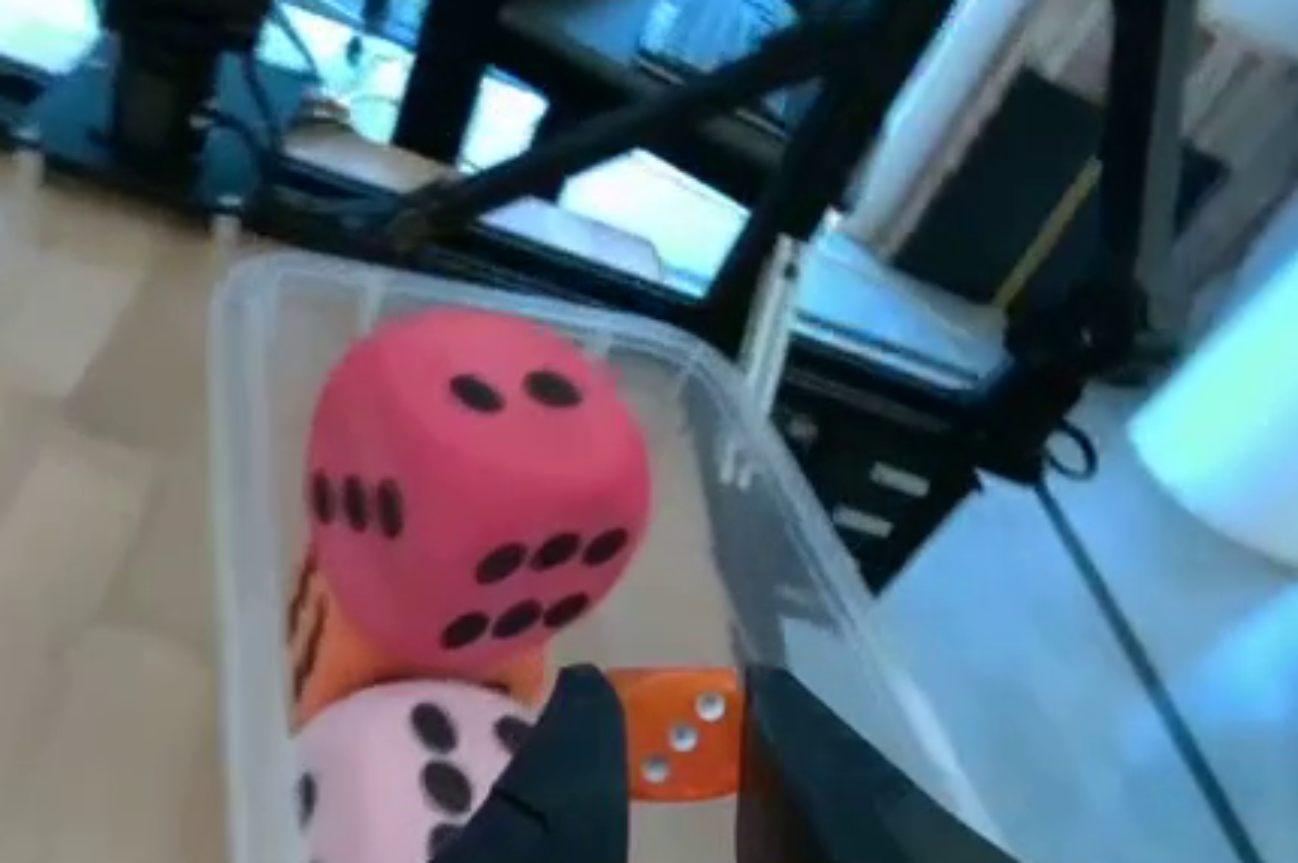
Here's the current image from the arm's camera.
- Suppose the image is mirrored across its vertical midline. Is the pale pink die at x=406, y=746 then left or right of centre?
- right
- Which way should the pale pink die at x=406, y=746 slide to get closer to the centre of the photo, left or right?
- right
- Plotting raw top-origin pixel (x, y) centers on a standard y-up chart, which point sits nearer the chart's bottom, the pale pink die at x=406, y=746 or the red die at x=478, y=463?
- the red die
